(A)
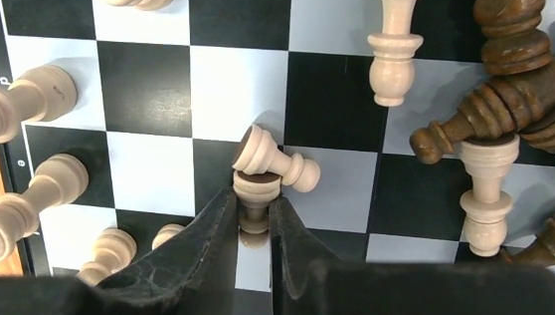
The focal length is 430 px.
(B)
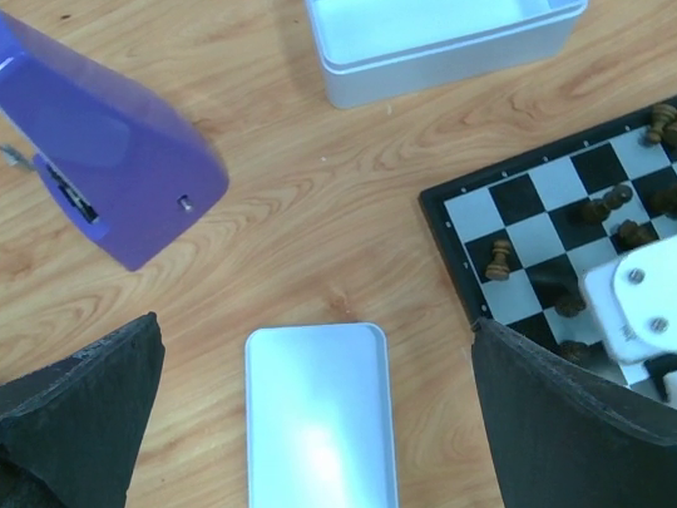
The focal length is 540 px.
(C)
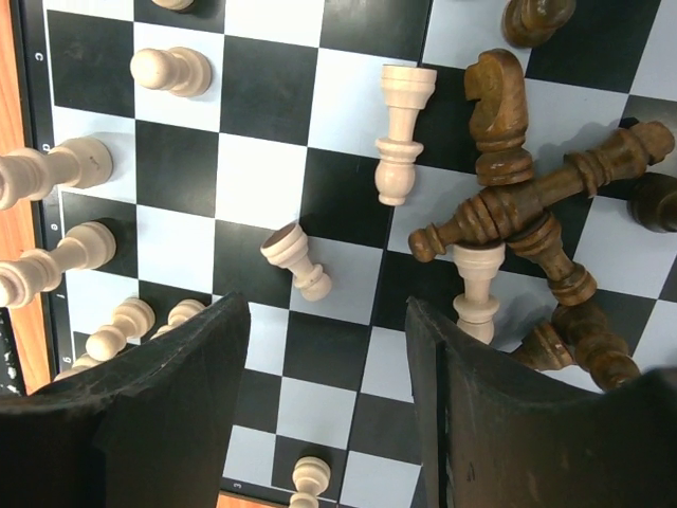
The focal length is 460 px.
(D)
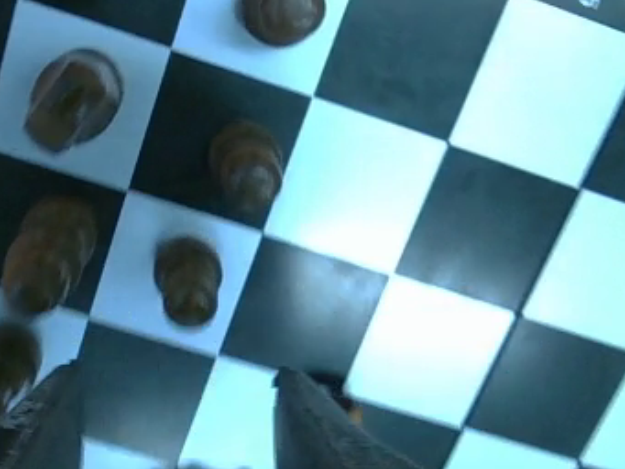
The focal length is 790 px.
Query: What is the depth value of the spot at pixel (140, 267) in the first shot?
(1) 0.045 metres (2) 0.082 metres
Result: 2
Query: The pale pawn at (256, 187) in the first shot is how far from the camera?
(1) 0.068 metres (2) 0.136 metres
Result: 2
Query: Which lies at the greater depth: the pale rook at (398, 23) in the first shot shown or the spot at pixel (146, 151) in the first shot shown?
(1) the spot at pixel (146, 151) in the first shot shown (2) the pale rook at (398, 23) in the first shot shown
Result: 1
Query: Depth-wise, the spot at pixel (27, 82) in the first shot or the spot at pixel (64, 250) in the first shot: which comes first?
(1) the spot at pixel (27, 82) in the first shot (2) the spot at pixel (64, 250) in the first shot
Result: 1
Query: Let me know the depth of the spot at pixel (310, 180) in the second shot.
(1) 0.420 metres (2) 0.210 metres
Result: 1
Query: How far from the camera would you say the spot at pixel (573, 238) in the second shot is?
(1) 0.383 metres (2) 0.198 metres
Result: 1
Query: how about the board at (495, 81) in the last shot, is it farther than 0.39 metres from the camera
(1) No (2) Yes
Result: 1
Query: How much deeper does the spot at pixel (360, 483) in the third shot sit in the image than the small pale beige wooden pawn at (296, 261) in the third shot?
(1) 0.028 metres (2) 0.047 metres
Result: 2
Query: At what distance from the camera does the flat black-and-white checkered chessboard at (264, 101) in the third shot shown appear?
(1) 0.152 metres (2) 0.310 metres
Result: 1
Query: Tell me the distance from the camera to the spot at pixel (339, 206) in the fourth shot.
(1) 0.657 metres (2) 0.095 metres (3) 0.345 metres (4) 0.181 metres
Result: 4
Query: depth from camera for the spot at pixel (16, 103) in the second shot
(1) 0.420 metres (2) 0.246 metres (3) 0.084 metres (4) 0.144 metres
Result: 2
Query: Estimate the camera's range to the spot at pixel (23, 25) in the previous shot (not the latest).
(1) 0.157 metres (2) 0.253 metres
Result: 1
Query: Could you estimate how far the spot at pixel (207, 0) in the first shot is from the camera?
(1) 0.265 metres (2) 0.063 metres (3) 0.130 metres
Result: 3
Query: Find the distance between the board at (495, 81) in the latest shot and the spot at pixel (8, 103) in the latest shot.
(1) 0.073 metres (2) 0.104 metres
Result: 2
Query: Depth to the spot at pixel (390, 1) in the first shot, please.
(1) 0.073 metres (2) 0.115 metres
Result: 2
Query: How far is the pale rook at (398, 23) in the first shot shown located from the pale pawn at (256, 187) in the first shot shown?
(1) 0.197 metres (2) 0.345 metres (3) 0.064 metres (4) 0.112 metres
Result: 3
